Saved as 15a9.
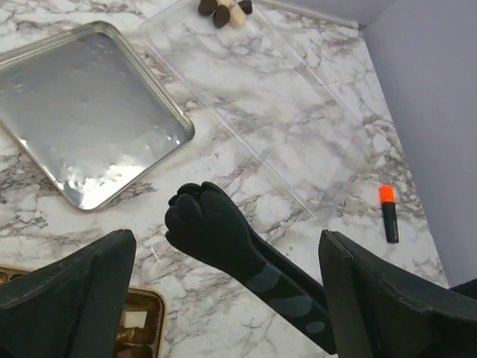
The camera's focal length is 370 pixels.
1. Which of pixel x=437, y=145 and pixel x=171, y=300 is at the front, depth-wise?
Pixel x=171, y=300.
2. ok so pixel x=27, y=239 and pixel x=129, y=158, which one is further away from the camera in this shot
Pixel x=129, y=158.
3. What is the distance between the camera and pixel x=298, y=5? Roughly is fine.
722 millimeters.
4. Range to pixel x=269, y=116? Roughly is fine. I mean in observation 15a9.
578 millimeters.
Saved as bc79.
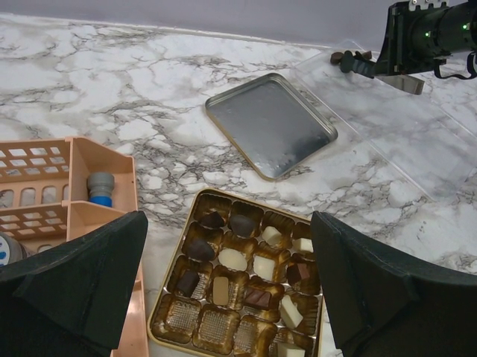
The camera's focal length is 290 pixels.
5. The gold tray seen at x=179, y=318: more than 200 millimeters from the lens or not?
Yes.
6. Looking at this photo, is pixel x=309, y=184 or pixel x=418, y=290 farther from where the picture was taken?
Pixel x=309, y=184.
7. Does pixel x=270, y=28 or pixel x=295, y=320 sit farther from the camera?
Pixel x=270, y=28.
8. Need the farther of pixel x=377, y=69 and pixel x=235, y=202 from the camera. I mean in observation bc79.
Pixel x=377, y=69.
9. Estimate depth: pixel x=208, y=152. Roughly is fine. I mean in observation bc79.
465 millimeters.
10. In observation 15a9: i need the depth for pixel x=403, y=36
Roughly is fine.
790 millimeters.
